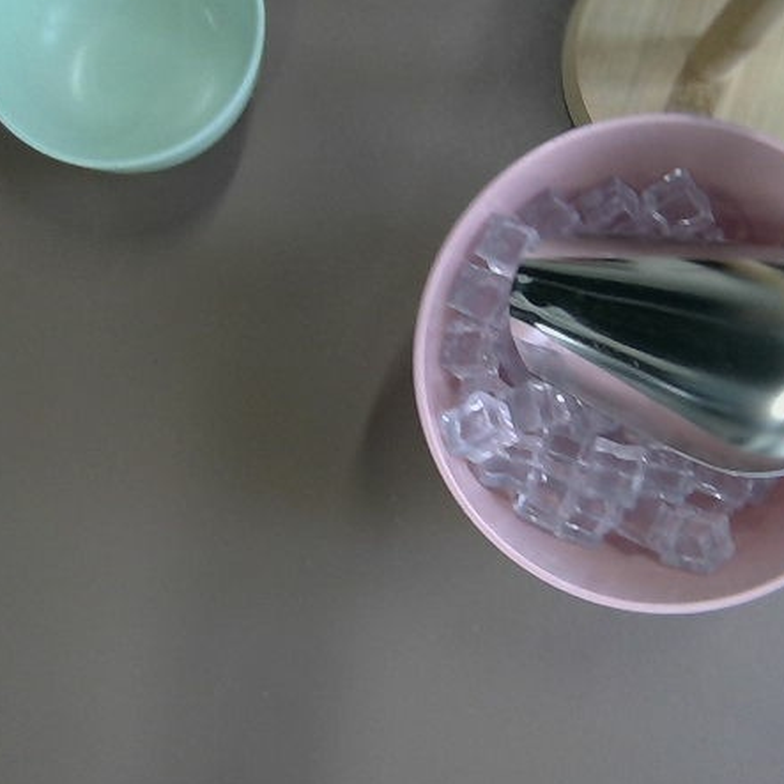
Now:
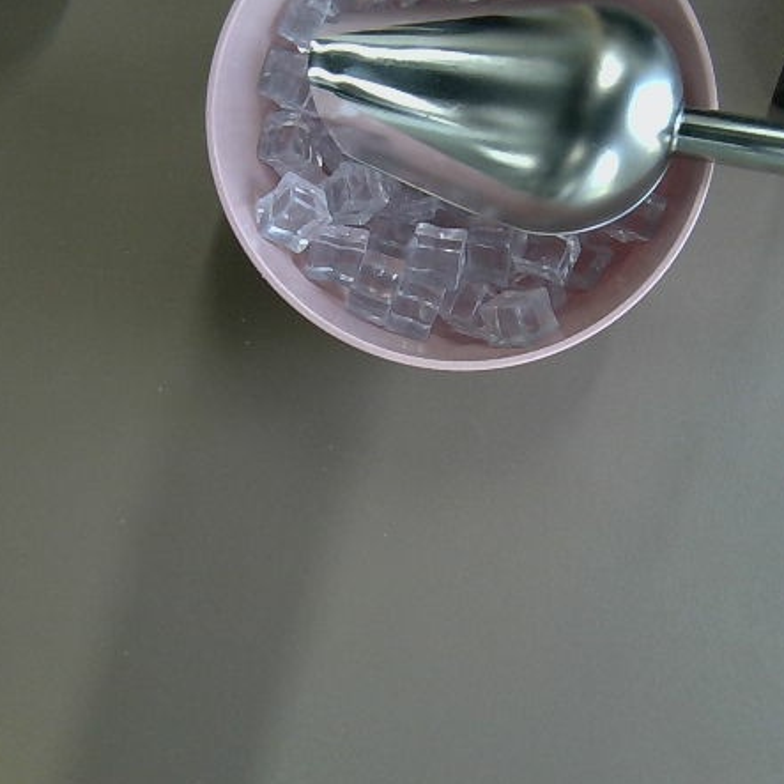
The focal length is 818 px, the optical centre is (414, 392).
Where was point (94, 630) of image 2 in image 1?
out of view
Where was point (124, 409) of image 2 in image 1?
[273, 585]
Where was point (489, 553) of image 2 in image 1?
[630, 743]
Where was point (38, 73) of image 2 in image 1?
[197, 241]
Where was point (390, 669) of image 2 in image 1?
out of view
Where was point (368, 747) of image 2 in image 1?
out of view
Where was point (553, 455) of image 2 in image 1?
[697, 648]
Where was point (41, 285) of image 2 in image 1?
[194, 456]
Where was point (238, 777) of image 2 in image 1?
out of view
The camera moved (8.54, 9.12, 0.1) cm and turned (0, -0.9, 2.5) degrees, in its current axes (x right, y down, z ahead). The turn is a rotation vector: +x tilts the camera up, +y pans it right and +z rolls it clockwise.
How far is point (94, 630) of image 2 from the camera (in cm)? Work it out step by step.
Same point in image 1: out of view, so can't triangulate
Depth ≈ 40.7 cm
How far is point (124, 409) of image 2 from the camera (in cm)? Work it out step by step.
Same point in image 1: (273, 585)
Lens distortion: small
With the camera's turn undone = (273, 585) rotated by (0, 0.9, -2.5) degrees = (295, 590)
Disparity in y = 590 - 409 = 181 px
Pixels from centre = 590 - 392 = 198 px
Depth = (focal length × move down - pixels from centre × move ahead) / disparity = (818 × 9.12 - 198 × 0.1) / 181 = (7460.16 - 19.8) / 181 = 7440.36 / 181 = 41.1 cm
